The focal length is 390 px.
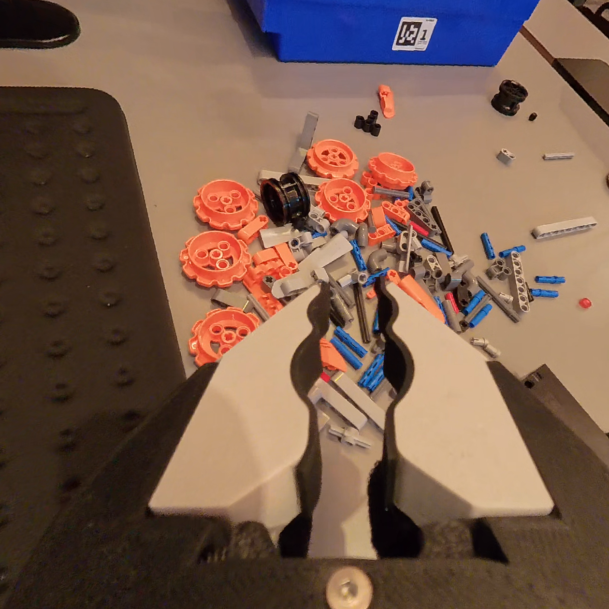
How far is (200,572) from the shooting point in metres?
0.051

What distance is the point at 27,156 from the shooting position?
251mm

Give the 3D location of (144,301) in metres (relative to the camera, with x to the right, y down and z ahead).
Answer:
(-0.080, 0.000, 0.215)

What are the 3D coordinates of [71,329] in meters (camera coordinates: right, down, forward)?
(-0.108, 0.013, 0.200)

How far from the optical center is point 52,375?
0.187 meters

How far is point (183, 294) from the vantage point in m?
0.240

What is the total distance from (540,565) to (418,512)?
0.89 inches

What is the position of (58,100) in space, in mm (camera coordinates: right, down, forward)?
(-154, -129, 280)

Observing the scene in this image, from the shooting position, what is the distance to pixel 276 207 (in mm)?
273

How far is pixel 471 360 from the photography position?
0.294 ft

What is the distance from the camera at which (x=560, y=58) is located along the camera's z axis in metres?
0.489

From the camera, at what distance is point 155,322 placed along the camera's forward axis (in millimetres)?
212

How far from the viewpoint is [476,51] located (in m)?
0.423

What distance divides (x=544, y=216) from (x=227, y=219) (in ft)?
0.879
